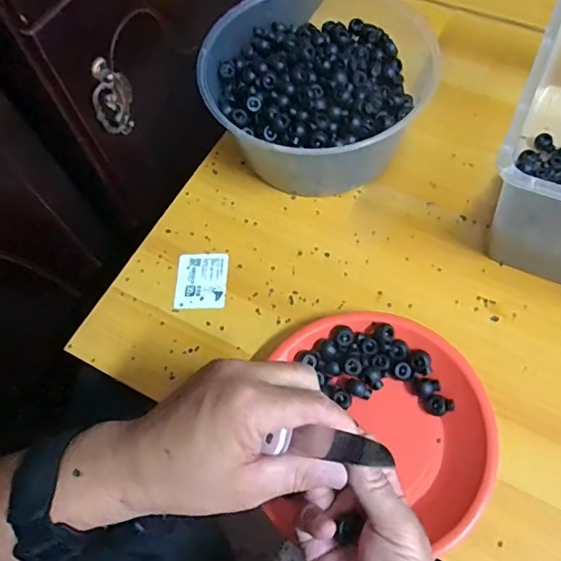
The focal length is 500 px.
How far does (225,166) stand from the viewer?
56.2cm

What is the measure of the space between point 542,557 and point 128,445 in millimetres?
317

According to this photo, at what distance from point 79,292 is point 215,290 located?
0.800ft

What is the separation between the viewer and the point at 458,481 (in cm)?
38.5

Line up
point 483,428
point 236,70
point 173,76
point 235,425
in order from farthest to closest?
point 173,76 → point 236,70 → point 483,428 → point 235,425

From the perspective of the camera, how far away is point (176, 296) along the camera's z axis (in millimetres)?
492

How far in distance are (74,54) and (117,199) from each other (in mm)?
176

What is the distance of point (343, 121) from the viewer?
47.7 cm

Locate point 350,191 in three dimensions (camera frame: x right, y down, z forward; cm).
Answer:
(7.4, -9.5, 52.8)

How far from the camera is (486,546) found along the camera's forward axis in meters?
0.38

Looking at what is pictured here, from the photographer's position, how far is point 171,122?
0.65 meters

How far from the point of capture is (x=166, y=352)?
0.47 metres

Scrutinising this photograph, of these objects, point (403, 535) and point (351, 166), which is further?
point (351, 166)

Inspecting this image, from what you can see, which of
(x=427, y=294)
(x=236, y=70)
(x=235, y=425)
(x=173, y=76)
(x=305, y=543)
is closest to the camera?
(x=235, y=425)

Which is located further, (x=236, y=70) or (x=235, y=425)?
(x=236, y=70)

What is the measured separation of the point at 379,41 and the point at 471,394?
0.36m

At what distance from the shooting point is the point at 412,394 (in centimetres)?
42.6

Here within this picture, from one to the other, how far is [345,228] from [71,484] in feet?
1.10

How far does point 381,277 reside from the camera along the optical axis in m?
0.48

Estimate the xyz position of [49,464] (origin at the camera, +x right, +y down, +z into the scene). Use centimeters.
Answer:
(-13.0, 10.4, 28.6)

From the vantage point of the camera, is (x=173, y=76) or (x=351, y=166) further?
(x=173, y=76)

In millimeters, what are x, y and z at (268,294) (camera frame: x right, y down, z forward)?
(-12, 13, 485)

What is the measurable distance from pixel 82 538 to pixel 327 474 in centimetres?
14.8
